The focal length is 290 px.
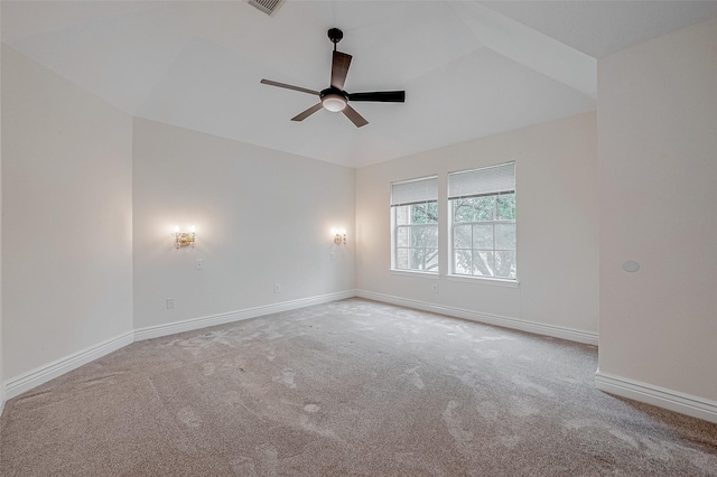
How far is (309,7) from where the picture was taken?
286 centimetres

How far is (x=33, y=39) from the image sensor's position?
2.43m

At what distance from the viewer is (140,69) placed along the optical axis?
314cm

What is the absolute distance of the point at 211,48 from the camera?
319 centimetres

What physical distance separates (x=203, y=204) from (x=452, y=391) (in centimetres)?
387

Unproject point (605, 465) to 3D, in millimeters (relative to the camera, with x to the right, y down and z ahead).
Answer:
(1340, 1230, 1593)

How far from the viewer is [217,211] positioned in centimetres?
431

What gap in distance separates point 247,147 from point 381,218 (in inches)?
105

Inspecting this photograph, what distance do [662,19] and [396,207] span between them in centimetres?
390

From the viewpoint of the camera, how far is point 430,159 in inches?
194

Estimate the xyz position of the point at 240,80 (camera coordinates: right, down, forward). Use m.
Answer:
(-1.47, -1.97, 3.64)

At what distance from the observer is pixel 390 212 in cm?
555

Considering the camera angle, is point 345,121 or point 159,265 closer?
point 159,265

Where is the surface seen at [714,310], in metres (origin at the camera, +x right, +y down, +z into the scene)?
(2.41, 0.49, 1.99)

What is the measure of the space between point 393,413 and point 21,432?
8.03 feet

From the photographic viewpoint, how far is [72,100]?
9.50 feet

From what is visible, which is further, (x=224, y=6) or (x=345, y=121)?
(x=345, y=121)

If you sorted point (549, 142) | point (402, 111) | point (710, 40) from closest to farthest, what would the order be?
point (710, 40) → point (549, 142) → point (402, 111)

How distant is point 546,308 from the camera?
371 centimetres

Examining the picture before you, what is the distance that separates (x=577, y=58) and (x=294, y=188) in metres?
4.08

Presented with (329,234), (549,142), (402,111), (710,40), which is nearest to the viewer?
(710,40)

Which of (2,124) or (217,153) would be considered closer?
(2,124)

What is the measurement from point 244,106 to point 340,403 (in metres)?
3.82
